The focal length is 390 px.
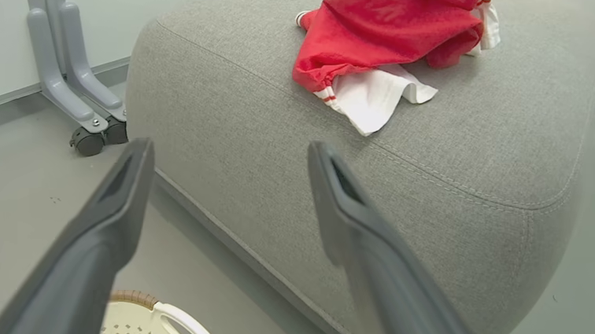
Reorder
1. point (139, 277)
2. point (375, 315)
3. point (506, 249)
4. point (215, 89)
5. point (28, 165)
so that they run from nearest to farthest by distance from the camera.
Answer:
point (375, 315), point (506, 249), point (215, 89), point (139, 277), point (28, 165)

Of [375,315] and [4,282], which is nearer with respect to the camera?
[375,315]

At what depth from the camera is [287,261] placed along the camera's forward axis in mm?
458

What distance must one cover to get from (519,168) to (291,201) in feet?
0.659

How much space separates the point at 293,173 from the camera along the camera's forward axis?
1.309ft

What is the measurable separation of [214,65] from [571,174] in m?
0.362

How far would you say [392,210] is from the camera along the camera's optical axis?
1.196ft

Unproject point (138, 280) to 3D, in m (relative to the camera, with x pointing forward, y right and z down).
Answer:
(0.546, -0.231, 0.169)

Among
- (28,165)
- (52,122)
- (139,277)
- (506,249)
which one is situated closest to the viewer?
(506,249)

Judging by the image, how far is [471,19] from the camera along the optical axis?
37.6 cm

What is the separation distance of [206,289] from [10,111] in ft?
1.929

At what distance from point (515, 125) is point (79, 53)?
76.3 cm

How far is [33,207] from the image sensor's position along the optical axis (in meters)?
0.577

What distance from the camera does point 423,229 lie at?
359mm

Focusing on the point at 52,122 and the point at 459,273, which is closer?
the point at 459,273

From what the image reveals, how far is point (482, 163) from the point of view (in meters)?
0.362

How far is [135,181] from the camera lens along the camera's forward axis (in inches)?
3.36

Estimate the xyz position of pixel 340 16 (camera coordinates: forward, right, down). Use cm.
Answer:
(40.7, 4.5, -15.8)

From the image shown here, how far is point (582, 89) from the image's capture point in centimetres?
51.9

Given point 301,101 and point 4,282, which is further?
point 4,282

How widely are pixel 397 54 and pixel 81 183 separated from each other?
0.563 m

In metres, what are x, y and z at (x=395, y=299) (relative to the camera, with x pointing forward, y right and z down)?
(0.071, 0.016, 0.022)

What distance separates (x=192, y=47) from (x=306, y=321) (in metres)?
0.414
